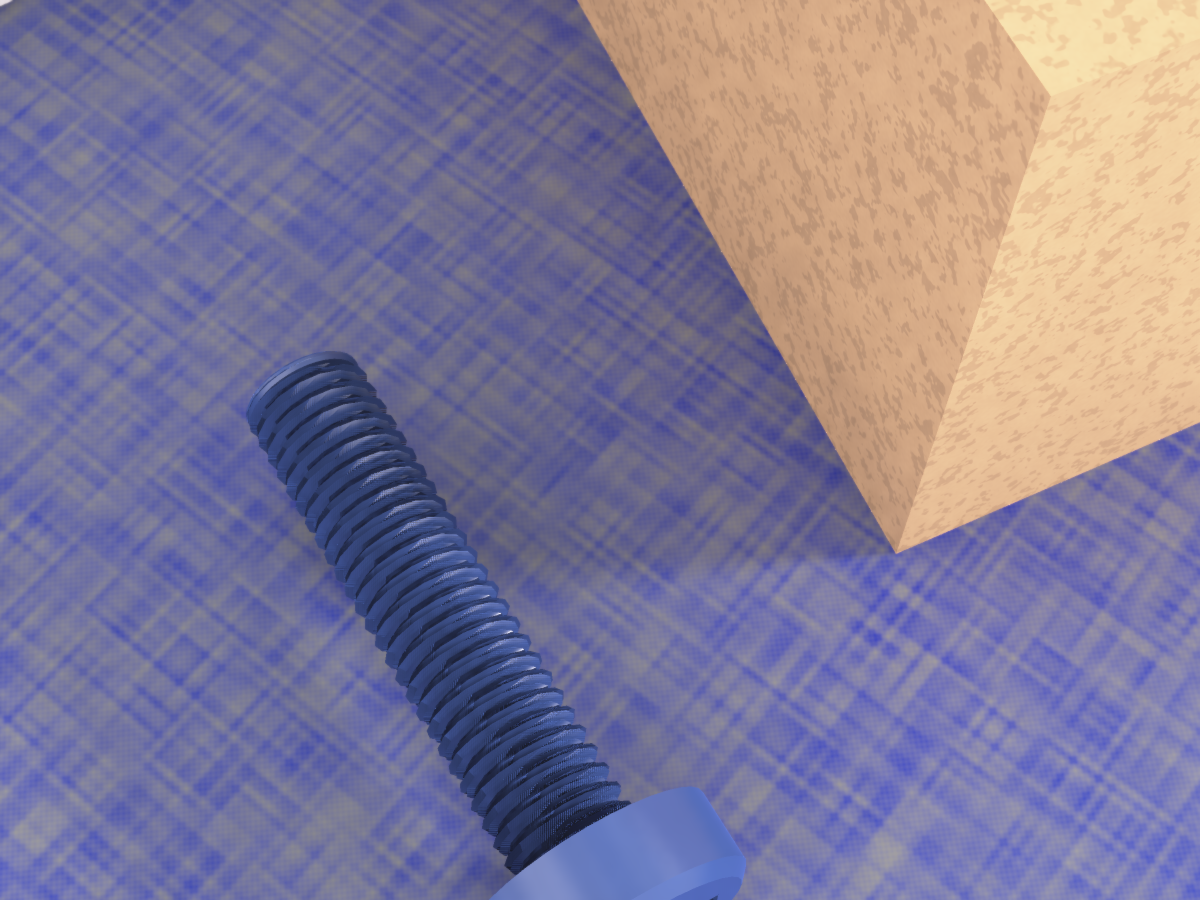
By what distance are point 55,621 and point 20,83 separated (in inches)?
4.16

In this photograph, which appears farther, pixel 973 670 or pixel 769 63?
pixel 973 670

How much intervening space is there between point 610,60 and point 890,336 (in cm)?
10.3

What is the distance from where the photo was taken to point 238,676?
313 millimetres

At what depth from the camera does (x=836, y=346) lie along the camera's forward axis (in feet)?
1.023

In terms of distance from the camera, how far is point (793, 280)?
0.319 metres

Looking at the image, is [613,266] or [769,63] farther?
[613,266]

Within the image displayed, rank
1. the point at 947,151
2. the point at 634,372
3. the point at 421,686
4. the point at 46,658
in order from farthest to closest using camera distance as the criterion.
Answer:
the point at 634,372 → the point at 46,658 → the point at 421,686 → the point at 947,151

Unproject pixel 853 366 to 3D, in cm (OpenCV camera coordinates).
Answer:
(3.9, -1.3, 30.8)

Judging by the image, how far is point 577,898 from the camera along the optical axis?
26.0 centimetres

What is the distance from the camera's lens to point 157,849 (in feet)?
0.986

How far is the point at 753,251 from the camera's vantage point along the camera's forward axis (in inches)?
13.08

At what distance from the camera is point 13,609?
1.042ft

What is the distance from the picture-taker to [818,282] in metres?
0.308

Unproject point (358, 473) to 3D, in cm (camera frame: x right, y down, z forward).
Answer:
(-3.6, 0.3, 29.9)

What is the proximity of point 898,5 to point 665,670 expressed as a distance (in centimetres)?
11.5

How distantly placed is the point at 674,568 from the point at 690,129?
0.075m
